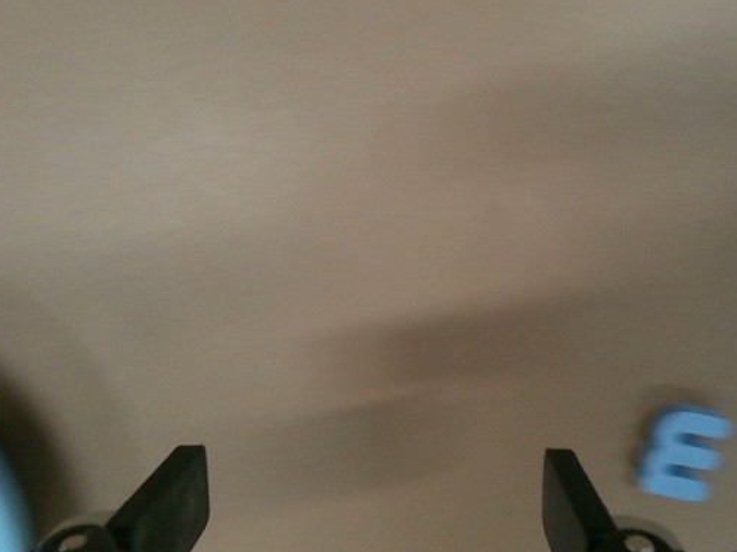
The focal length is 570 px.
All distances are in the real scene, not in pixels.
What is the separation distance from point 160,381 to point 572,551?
6.86 inches

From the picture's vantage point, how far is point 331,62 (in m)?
0.20

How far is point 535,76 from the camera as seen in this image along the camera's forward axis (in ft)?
0.62

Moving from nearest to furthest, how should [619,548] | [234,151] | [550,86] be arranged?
[619,548] → [550,86] → [234,151]

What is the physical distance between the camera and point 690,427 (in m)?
0.21

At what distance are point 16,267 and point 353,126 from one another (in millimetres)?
145

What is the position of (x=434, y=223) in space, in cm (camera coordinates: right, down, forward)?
(2.4, -1.9, 20.7)

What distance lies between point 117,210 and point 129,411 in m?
0.08

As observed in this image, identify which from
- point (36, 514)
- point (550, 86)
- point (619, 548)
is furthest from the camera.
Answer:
point (36, 514)

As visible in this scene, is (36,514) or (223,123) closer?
(223,123)

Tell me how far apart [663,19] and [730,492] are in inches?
7.17

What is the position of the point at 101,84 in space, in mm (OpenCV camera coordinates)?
(-96, -69, 211)

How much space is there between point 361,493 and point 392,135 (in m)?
0.15

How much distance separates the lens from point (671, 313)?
20.4 cm

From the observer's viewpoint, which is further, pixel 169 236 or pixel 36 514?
pixel 36 514

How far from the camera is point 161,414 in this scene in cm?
24.2

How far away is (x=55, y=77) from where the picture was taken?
8.36 inches

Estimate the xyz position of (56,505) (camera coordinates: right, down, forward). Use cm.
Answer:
(-13.5, 10.0, 26.0)

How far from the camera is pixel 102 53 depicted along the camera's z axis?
0.21 meters

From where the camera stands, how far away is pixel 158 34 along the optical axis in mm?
203

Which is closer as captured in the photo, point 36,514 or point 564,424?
point 564,424

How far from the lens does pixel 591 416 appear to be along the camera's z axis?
218 millimetres
